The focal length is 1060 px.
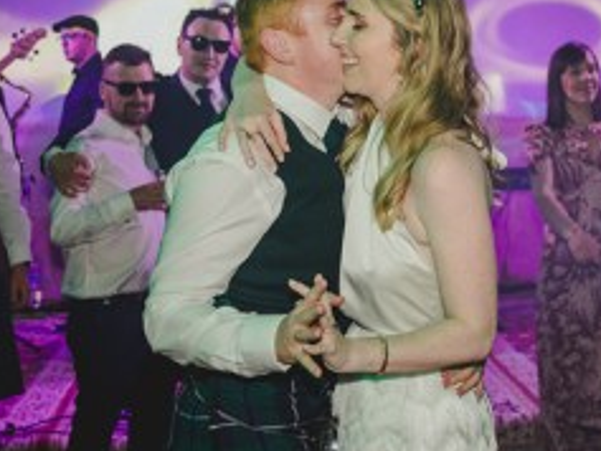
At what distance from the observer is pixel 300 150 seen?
1.80 m

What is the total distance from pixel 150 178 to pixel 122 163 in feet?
0.40

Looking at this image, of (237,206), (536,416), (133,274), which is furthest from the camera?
(536,416)

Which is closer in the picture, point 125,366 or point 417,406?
point 417,406

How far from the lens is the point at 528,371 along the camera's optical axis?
5502mm

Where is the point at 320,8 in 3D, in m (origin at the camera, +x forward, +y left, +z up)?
(1.84, -0.04, 0.38)

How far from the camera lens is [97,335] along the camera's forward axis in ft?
12.0

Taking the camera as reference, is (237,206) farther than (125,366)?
No

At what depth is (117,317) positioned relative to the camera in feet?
12.0

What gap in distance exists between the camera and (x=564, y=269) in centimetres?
397

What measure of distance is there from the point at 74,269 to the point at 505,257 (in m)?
4.83

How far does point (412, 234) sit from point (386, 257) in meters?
0.06

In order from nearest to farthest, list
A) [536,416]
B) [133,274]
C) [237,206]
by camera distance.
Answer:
[237,206]
[133,274]
[536,416]

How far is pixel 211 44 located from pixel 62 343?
2.71m

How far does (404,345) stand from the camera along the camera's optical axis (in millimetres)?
1698

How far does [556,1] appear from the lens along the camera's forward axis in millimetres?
7611

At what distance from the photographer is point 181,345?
164 centimetres

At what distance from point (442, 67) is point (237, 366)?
24.4 inches

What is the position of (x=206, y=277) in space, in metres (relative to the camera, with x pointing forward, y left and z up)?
(1.66, 0.15, -0.08)

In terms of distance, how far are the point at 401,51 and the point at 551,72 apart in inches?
89.3

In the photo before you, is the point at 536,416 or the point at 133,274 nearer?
the point at 133,274

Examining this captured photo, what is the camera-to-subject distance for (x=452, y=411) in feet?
6.14

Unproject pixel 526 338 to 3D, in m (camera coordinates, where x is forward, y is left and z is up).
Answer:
(6.39, -1.36, -0.67)
